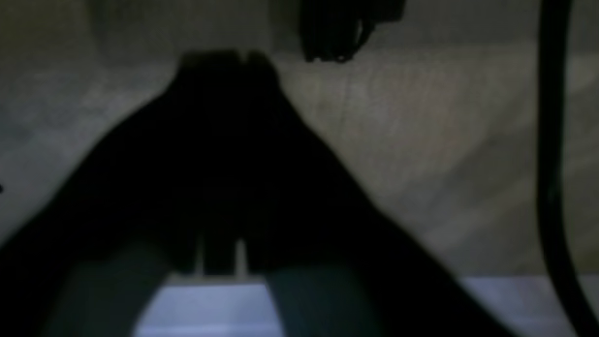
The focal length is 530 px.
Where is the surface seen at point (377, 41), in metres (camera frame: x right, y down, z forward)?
(0.103, -0.173, 0.724)

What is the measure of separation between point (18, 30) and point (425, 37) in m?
0.539

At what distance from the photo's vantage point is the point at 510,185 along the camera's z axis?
1.009 metres

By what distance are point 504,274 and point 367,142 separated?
0.572 metres

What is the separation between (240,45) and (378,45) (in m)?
0.188

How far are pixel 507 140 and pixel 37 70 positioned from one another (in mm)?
737

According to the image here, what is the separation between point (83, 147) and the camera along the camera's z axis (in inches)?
31.71

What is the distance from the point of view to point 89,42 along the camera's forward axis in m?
0.654

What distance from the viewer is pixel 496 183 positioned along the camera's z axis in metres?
1.000

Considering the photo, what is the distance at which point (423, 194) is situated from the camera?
3.289 feet

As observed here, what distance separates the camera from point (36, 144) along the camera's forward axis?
0.787 meters

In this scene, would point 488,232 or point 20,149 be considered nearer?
point 20,149

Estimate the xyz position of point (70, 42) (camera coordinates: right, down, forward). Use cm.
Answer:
(-30.3, -16.7, 65.0)

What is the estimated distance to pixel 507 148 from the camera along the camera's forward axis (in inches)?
36.52

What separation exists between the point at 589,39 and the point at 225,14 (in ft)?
1.729

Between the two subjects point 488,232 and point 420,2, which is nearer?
point 420,2

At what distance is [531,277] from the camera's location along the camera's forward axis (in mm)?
1284

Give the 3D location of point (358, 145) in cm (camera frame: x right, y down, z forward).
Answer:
(9.1, -3.9, 88.2)

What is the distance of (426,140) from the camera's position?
89.2cm

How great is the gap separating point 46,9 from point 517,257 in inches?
40.91
